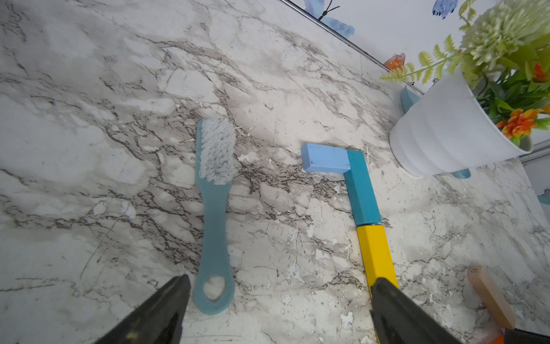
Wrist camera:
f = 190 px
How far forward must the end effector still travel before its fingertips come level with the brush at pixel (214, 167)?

roughly 9.8 cm

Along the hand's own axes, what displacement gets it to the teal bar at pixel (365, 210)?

right by 10.4 cm, then down by 5.0 cm, then forward by 12.4 cm

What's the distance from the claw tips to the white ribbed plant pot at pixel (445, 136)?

roughly 27.2 cm

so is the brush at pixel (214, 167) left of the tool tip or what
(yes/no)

yes

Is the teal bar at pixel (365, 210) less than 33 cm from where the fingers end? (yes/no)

yes

